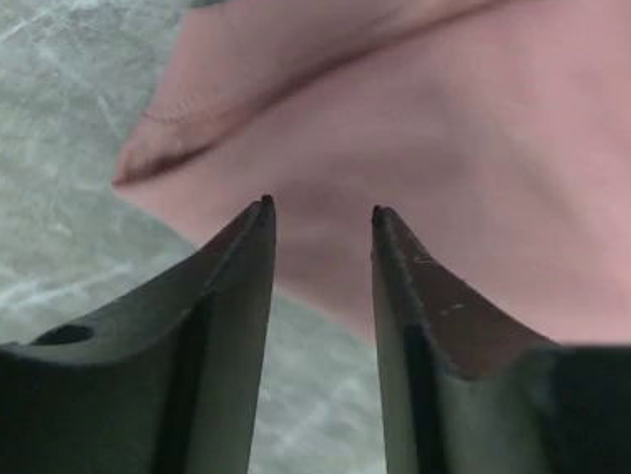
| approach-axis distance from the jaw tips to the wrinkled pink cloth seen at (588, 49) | 4 centimeters. |
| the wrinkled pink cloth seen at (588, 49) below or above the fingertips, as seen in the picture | Above. |
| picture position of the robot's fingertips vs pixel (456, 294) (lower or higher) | Higher. |
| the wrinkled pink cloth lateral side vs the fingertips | Right. |
